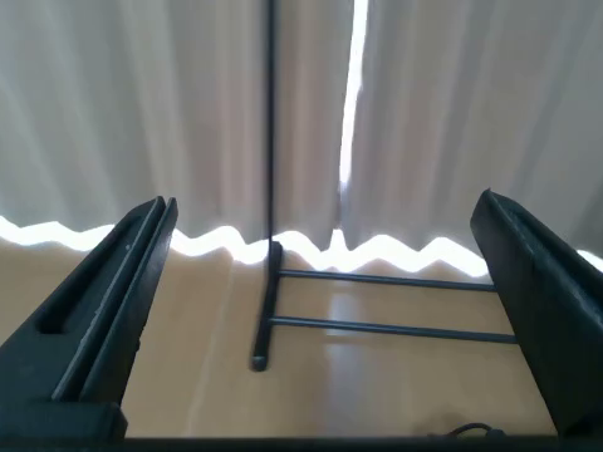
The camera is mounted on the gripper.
Operator: Distance from camera to the spot at pixel (136, 172): does it exceed 1.4m?
Robot: no
Operator: how much deeper in the frame is the spot at pixel (101, 217) than the spot at pixel (574, 106)
Robot: around 0.272m
Operator: Would the spot at pixel (483, 416) be more than 0.4m from the camera in this shot?
Robot: yes
Operator: Estimate the true distance between the spot at pixel (574, 106) and the spot at pixel (136, 172).
Robot: around 1.049m
Operator: whether the spot at pixel (270, 55) is farther from the viewer than the spot at pixel (472, 317)
Robot: no
